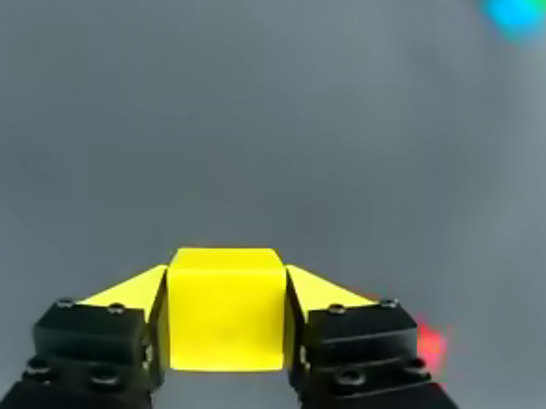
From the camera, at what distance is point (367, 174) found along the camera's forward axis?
21.2 cm

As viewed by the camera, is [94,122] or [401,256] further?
[401,256]

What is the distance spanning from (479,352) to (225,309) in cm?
22.6

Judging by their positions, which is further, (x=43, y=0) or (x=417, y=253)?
(x=417, y=253)

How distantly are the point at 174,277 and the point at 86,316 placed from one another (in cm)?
2.9

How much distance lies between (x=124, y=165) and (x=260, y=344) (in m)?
0.124

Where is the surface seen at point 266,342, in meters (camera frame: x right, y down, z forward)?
(-0.001, 0.039, 0.105)

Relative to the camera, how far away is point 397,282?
0.221m

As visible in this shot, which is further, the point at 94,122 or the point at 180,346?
the point at 94,122

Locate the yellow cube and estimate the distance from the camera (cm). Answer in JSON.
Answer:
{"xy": [227, 310], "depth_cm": 10.4}

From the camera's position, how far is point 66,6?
173 mm

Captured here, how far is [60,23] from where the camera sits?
0.173 m

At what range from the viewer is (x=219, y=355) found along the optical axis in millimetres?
104

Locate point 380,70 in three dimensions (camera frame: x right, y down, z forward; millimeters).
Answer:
(63, -74, 208)

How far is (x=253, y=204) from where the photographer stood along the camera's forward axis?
0.662 ft

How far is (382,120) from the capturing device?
0.211 metres

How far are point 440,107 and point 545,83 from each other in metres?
0.109

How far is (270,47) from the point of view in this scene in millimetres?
196
